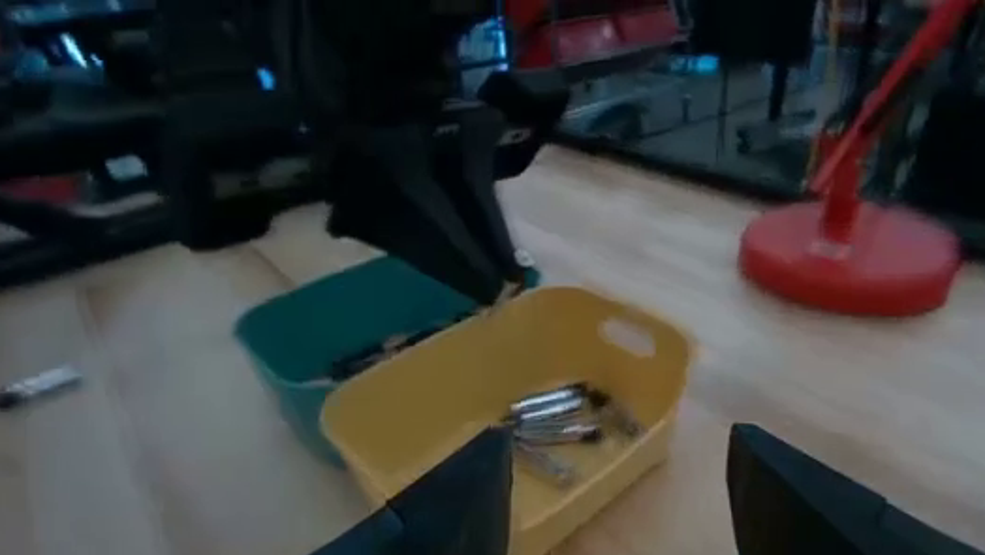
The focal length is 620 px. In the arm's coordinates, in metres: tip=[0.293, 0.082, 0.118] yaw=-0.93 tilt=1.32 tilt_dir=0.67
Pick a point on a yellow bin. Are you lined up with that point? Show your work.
Yellow bin: pixel (564, 337)
Spot straight below the gripper: below the image
Error right in the image ≈ -0.016 m
Error up in the image ≈ 0.191 m
Image right, in the arm's axes = (cos(yaw), sin(yaw)) = (cos(-0.93), sin(-0.93)) = (0.598, -0.802)
Image up, in the arm's axes = (-sin(yaw), cos(yaw)) = (0.802, 0.598)
Move = error right × image right + error up × image up = -0.016 × (0.598, -0.802) + 0.191 × (0.802, 0.598) = (0.144, 0.127) m
Target = tip + move = (0.293, 0.082) + (0.144, 0.127) = (0.437, 0.209) m
Distance to move = √(0.144² + 0.127²) = 0.192 m
Lined up (within 0.02 m)? 0.192 ≥ 0.02, so no
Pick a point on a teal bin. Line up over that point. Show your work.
Teal bin: pixel (376, 301)
Spot straight below the gripper: below the image
Error right in the image ≈ -0.131 m
Error up in the image ≈ 0.241 m
Image right, in the arm's axes = (cos(yaw), sin(yaw)) = (cos(-0.93), sin(-0.93)) = (0.598, -0.802)
Image up, in the arm's axes = (-sin(yaw), cos(yaw)) = (0.802, 0.598)
Move = error right × image right + error up × image up = -0.131 × (0.598, -0.802) + 0.241 × (0.802, 0.598) = (0.115, 0.249) m
Target = tip + move = (0.293, 0.082) + (0.115, 0.249) = (0.408, 0.331) m
Distance to move = √(0.115² + 0.249²) = 0.274 m
Lined up before the move (within 0.02 m)? 0.274 ≥ 0.02, so no
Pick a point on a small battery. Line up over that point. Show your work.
Small battery: pixel (64, 377)
Spot straight below the gripper: below the image
Error right in the image ≈ -0.335 m
Error up in the image ≈ 0.220 m
Image right, in the arm's axes = (cos(yaw), sin(yaw)) = (cos(-0.93), sin(-0.93)) = (0.598, -0.802)
Image up, in the arm's axes = (-sin(yaw), cos(yaw)) = (0.802, 0.598)
Move = error right × image right + error up × image up = -0.335 × (0.598, -0.802) + 0.220 × (0.802, 0.598) = (-0.024, 0.400) m
Target = tip + move = (0.293, 0.082) + (-0.024, 0.400) = (0.269, 0.482) m
Distance to move = √((-0.024)² + 0.400²) = 0.401 m
Lined up before the move (within 0.02 m)? 0.401 ≥ 0.02, so no
